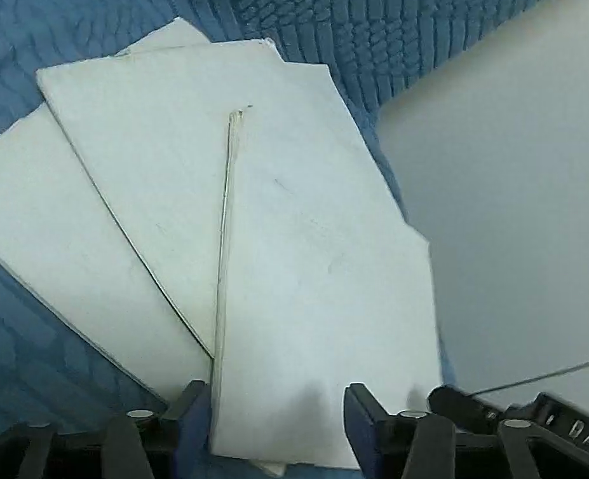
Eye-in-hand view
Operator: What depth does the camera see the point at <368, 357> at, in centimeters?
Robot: Approximately 25.0cm.
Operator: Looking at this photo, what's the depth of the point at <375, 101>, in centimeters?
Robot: Approximately 38.1cm.
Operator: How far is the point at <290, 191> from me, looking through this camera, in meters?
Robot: Approximately 0.255m.
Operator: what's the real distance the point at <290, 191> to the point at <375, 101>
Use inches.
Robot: Approximately 6.7in.
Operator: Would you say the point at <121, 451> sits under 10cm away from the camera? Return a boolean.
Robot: True
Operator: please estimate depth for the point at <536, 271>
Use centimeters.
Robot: Approximately 38.8cm.
